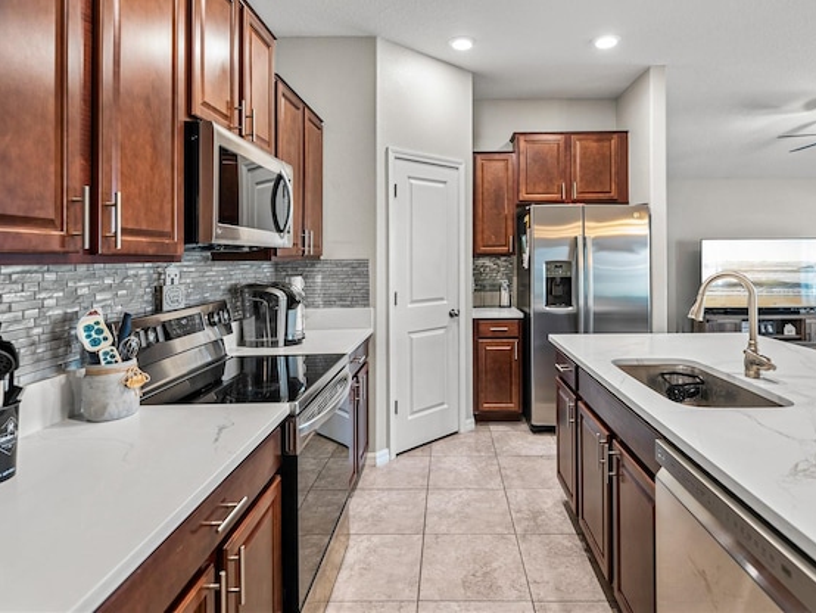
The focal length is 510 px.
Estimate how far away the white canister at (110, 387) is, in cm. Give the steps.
Edges: (81, 380), (148, 380)
True span ≈ 18.2 cm
Span in the image = 148 − 81 = 67 px
Depth = focal length × true span / span in the image = 510 × 18.2 / 67 = 138.5 cm
